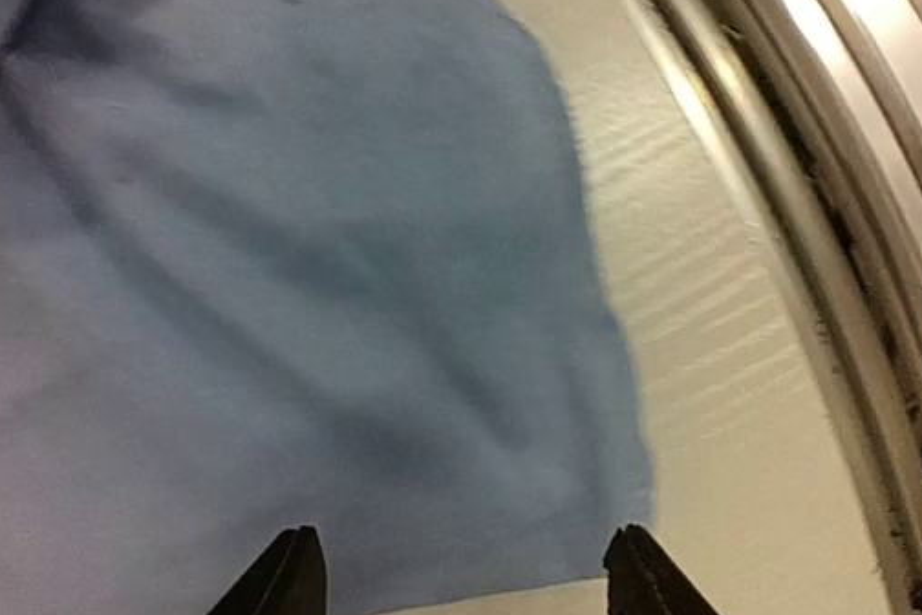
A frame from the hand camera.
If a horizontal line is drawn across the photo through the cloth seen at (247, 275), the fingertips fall below it.
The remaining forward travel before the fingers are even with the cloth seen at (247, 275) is 7.0 cm.
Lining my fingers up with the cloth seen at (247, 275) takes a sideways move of 5.4 cm to the left.
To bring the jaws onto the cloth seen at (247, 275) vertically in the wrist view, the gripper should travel 1.6 cm up.
